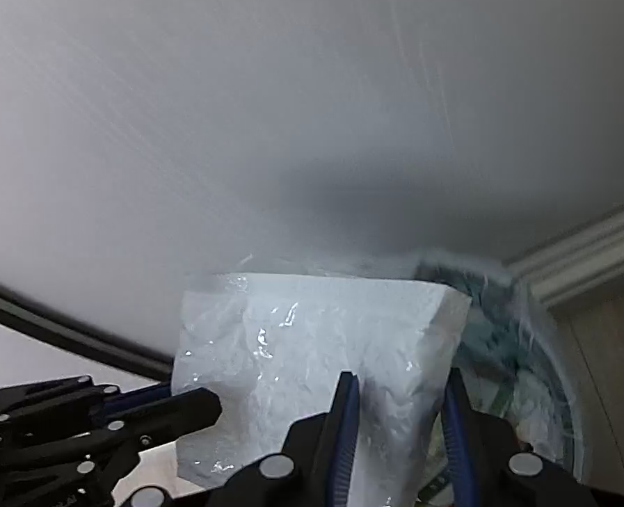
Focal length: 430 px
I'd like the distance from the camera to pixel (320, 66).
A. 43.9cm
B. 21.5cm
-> B
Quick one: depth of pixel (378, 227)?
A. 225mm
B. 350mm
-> B
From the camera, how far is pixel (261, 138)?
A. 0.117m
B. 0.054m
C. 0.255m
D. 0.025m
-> C
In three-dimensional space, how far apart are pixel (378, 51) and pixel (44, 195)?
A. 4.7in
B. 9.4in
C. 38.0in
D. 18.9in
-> B
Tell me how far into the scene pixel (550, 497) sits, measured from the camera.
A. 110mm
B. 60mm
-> B
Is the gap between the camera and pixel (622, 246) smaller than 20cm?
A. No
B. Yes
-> A
